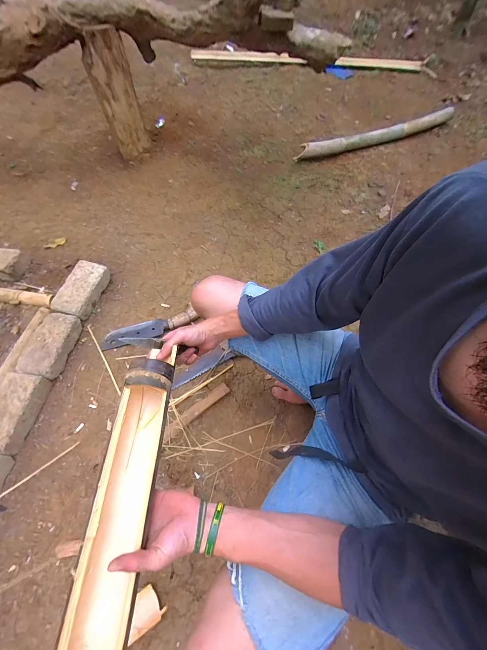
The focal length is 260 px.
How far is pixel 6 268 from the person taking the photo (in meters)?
0.937

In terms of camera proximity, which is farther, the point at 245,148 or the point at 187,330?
the point at 245,148

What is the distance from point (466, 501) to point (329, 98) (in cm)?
218.8

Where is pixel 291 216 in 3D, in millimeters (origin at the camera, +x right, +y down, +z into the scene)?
(209, -474, 1141)

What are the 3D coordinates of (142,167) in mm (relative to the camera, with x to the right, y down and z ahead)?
(-515, -805, 1334)

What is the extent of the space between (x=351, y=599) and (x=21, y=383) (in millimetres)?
903

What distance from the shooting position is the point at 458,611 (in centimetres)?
21.1

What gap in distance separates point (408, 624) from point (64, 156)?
2.024m

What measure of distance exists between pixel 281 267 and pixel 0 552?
1145 mm

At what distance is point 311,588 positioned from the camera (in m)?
0.337

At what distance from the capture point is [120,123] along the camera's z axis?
122.7cm

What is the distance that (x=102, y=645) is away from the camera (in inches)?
13.26

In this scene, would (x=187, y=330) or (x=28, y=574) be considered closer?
(x=187, y=330)

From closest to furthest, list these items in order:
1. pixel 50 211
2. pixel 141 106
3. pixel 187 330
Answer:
1. pixel 187 330
2. pixel 50 211
3. pixel 141 106

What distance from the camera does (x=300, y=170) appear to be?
127.4cm

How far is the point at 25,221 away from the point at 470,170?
1.546m

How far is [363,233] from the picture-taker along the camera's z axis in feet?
3.676

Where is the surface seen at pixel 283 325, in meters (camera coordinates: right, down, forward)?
(0.075, 0.002, 0.485)

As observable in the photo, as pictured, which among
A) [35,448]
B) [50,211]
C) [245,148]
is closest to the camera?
[35,448]

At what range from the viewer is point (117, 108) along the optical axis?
3.848ft

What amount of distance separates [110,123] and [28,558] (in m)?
1.641

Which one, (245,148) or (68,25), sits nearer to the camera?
(68,25)

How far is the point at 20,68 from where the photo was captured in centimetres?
100.2
